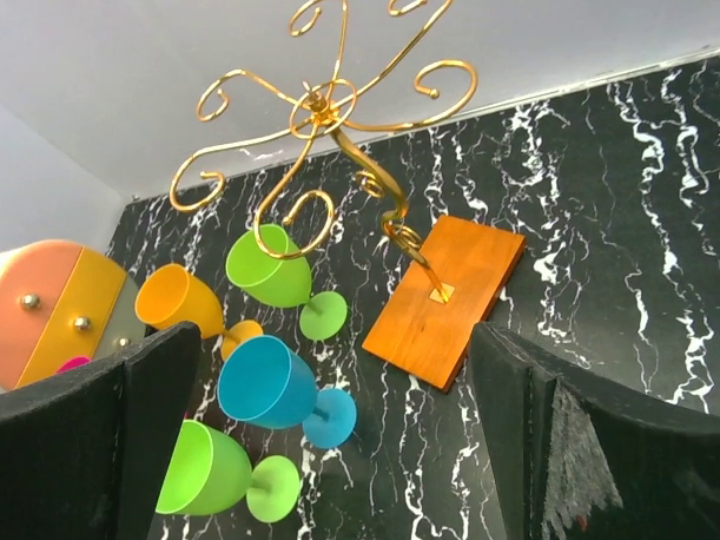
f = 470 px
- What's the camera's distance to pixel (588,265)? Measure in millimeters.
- 533 mm.
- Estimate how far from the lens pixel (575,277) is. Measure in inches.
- 21 in.
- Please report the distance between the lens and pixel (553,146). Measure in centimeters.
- 64 cm.
